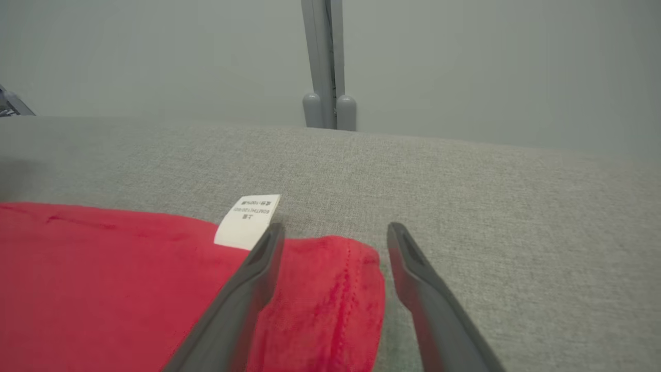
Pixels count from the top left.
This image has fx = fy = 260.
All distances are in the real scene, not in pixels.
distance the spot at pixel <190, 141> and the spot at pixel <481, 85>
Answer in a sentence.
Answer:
Taking depth into account, the spot at pixel <190, 141> and the spot at pixel <481, 85> are 445 mm apart.
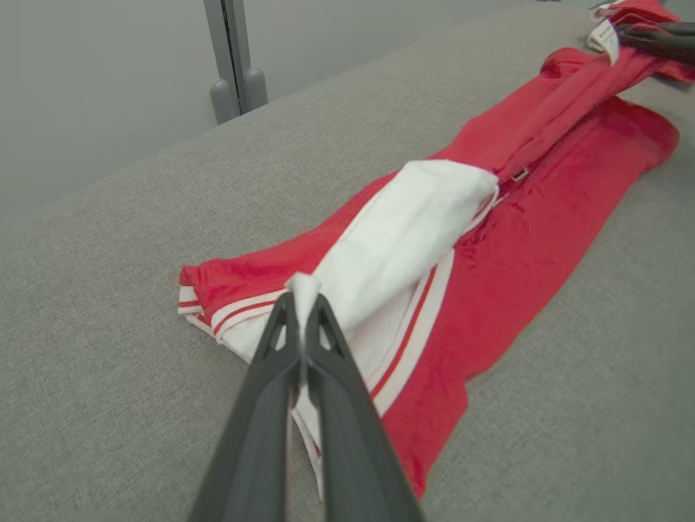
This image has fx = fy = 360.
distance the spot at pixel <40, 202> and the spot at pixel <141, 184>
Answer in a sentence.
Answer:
Taking depth into account, the spot at pixel <40, 202> and the spot at pixel <141, 184> are 398 mm apart.
